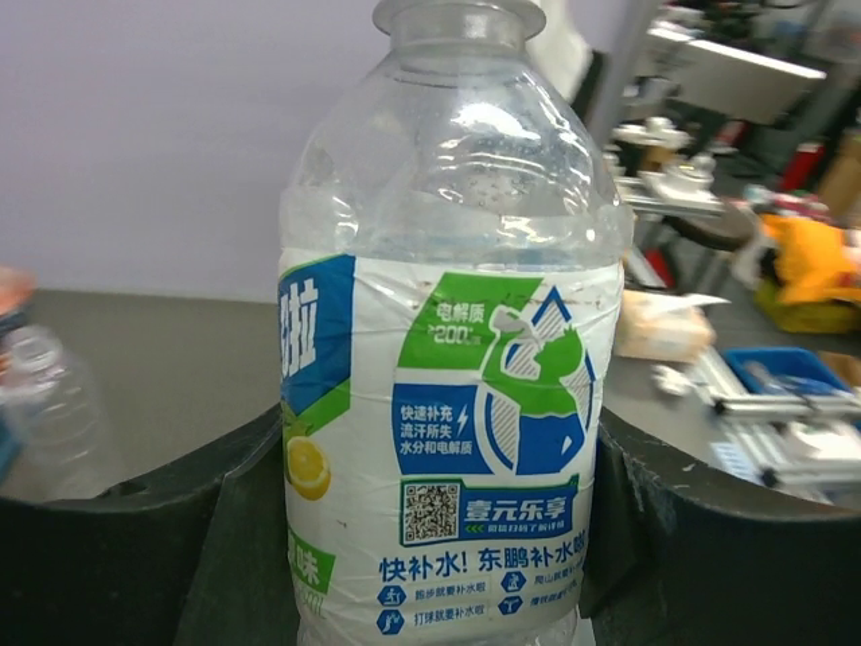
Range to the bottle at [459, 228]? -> The camera sees the bottle at [459, 228] at a depth of 7.9 centimeters.
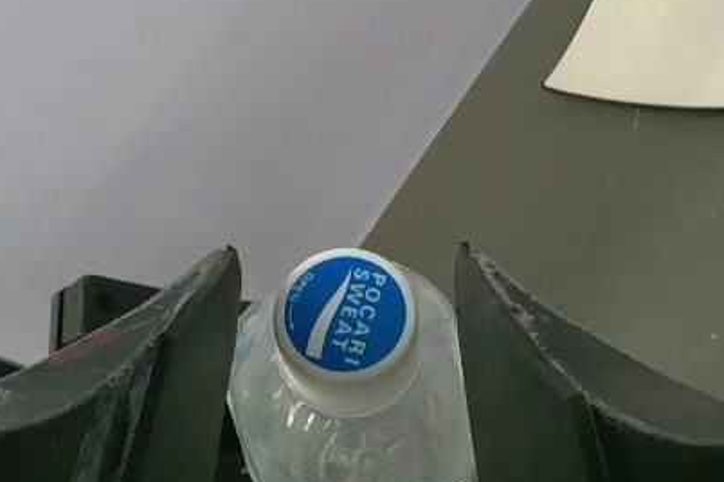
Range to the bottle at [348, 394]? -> The camera sees the bottle at [348, 394] at a depth of 14.6 centimeters.
